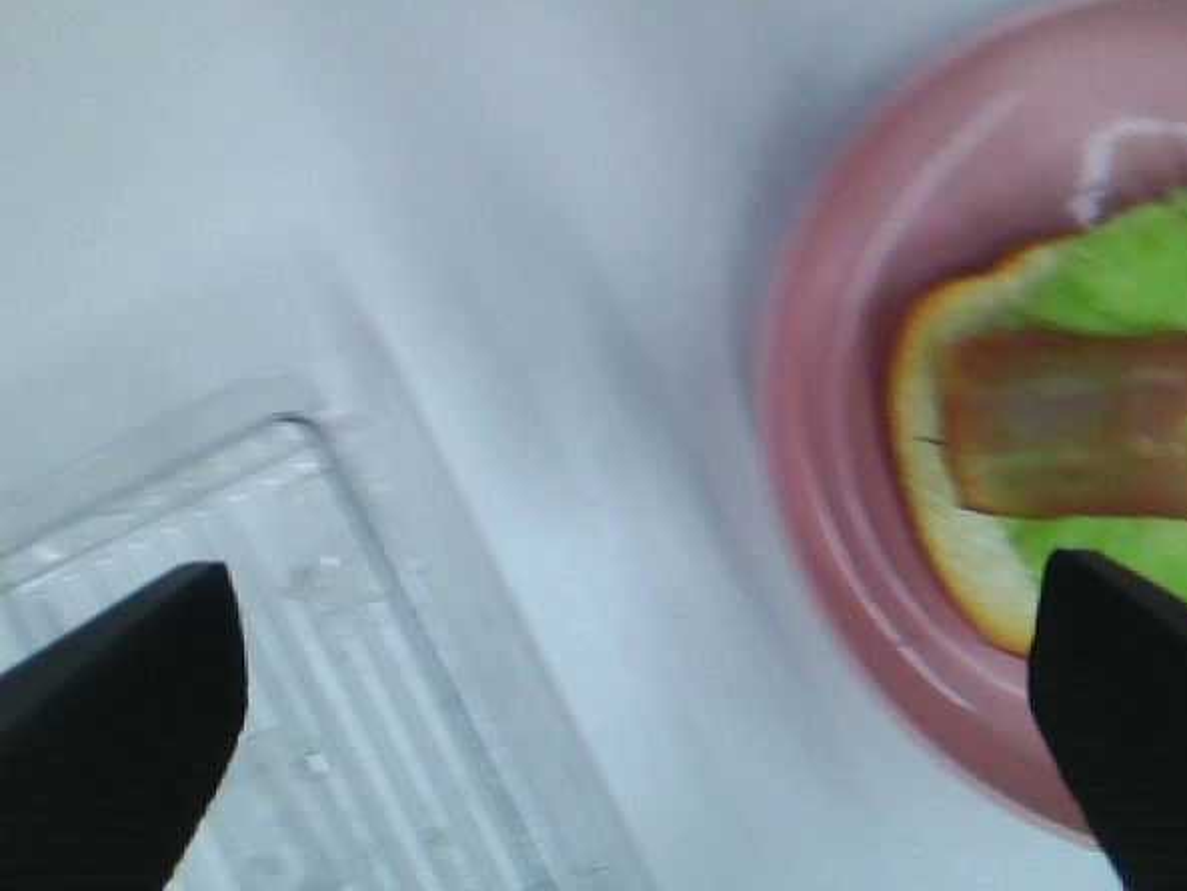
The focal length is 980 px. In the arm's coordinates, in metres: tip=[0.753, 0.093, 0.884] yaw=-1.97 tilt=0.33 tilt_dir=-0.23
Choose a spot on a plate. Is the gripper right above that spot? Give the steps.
Plate: at (1105, 99)
Going straight down, the gripper lands at: (656, 462)
Offset right in the picture ≈ 0.113 m
Offset up in the picture ≈ 0.097 m
Picture right, in the arm's axes = (cos(yaw), sin(yaw)) = (cos(-1.97), sin(-1.97)) = (-0.389, -0.921)
Picture up, in the arm's axes = (-sin(yaw), cos(yaw)) = (0.921, -0.389)
Move = offset right × picture right + offset up × picture up = 0.113 × (-0.389, -0.921) + 0.097 × (0.921, -0.389) = (0.045, -0.142) m
Target = tip + move = (0.753, 0.093) + (0.045, -0.142) = (0.798, -0.049) m
Length of the move = √(0.045² + (-0.142)²) = 0.149 m
Lined up (within 0.02 m)? 0.149 ≥ 0.02, so no
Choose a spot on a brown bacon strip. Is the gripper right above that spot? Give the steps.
Brown bacon strip: at (1061, 421)
Going straight down, the gripper lands at: (656, 462)
Offset right in the picture ≈ 0.096 m
Offset up in the picture ≈ 0.017 m
Picture right, in the arm's axes = (cos(yaw), sin(yaw)) = (cos(-1.97), sin(-1.97)) = (-0.389, -0.921)
Picture up, in the arm's axes = (-sin(yaw), cos(yaw)) = (0.921, -0.389)
Move = offset right × picture right + offset up × picture up = 0.096 × (-0.389, -0.921) + 0.017 × (0.921, -0.389) = (-0.022, -0.095) m
Target = tip + move = (0.753, 0.093) + (-0.022, -0.095) = (0.731, -0.002) m
Length of the move = √((-0.022)² + (-0.095)²) = 0.098 m
Lined up (within 0.02 m)? 0.098 ≥ 0.02, so no
